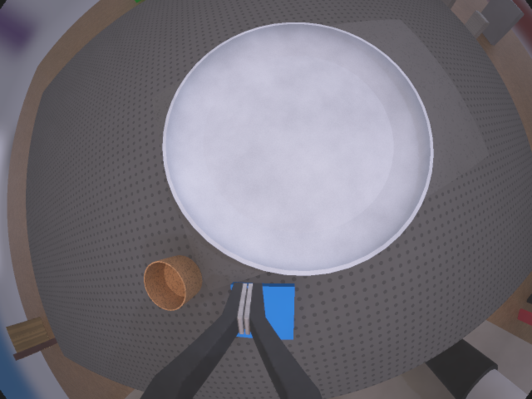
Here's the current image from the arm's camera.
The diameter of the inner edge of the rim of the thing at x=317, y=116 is 21.9 cm.
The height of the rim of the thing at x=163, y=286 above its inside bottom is 3.0 cm.
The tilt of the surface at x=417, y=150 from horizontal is 50 deg.
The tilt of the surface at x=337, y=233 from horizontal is 27 deg.
